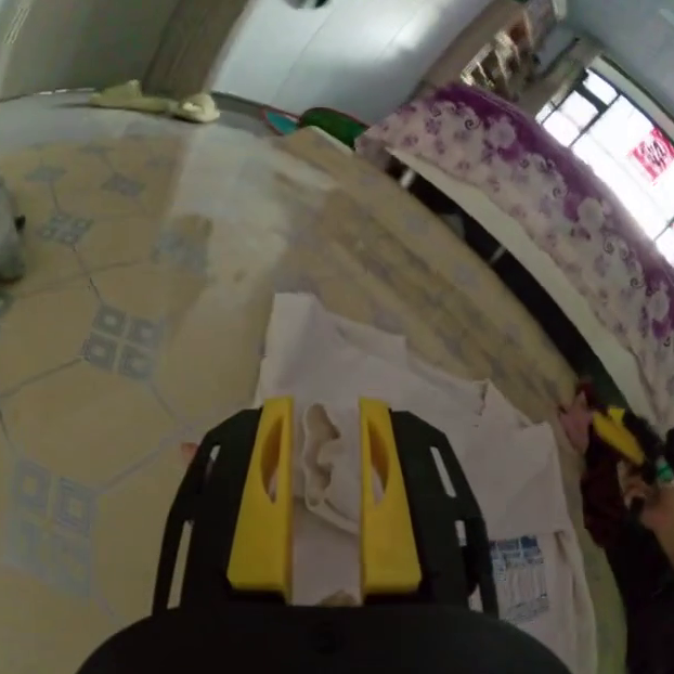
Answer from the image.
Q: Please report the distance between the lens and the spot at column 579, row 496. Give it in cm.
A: 51.9
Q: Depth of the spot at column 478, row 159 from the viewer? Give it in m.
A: 0.858
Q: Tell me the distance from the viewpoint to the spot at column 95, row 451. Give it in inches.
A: 6.8
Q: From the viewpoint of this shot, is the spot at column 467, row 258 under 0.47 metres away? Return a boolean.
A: false
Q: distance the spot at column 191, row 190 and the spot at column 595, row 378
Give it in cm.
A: 126.4
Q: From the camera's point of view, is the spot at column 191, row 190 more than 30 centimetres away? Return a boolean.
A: true
